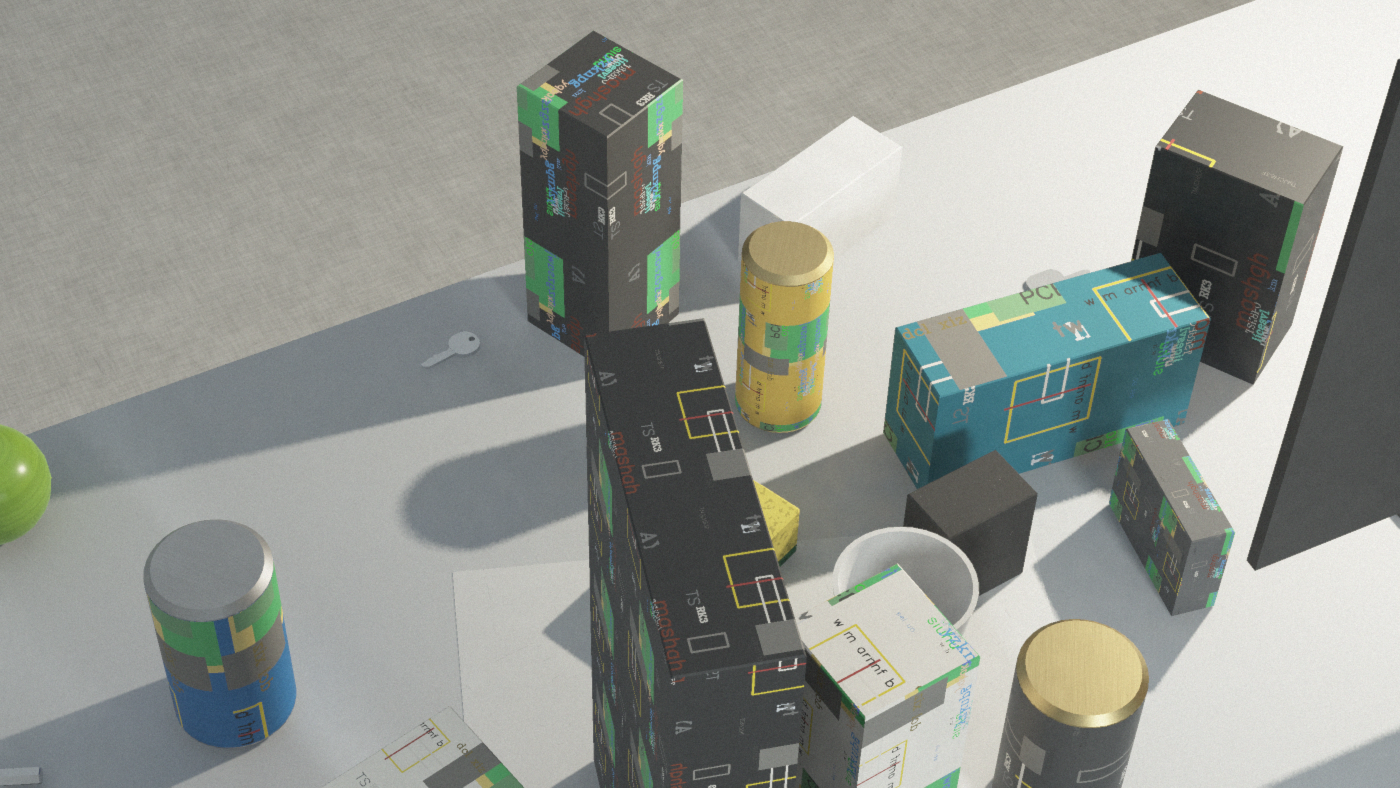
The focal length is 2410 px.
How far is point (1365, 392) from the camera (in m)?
1.18
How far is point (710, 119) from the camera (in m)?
2.64
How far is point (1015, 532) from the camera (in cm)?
135.3
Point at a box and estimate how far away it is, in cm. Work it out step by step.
Pixel: (1237, 222)
Edge pixels: (1141, 212), (1310, 261)
Size in pixels = √((1310 − 1141)² + (261 − 212)²) = 176 px
Physical size ≈ 10.7 cm
Distance from the camera = focal length × physical size ÷ size in pixels = 2410 × 10.7 ÷ 176 = 146.5 cm
